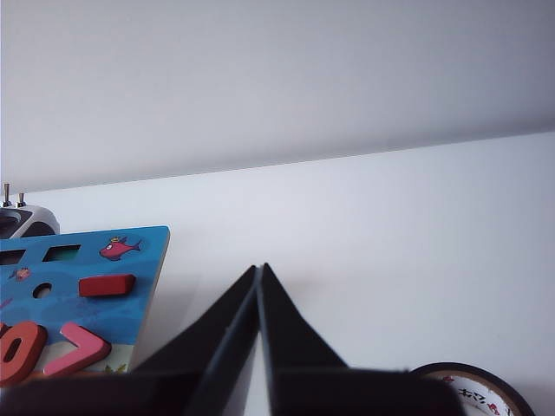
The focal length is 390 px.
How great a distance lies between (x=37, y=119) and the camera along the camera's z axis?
58.7 centimetres

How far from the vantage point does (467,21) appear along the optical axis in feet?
1.63

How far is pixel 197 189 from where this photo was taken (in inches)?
21.56

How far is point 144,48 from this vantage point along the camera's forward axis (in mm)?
531

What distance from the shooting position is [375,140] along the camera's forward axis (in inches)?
22.70

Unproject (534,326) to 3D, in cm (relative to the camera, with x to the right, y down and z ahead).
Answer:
(18.2, 8.6, 28.5)

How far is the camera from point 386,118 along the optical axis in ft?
1.84

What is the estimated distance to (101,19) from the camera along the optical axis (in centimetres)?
51.7

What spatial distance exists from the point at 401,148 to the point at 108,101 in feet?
1.41

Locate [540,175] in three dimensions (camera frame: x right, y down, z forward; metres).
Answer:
(0.290, -0.035, 0.446)

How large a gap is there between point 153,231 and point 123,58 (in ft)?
1.13

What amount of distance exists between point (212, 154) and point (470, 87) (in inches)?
14.79

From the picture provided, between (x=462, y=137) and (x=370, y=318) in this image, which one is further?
(x=462, y=137)

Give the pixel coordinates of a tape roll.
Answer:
(475, 388)

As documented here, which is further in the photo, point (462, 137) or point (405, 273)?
point (462, 137)

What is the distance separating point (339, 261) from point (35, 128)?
1.670 ft

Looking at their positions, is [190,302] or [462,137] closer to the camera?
[190,302]

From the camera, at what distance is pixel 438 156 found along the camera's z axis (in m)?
0.53
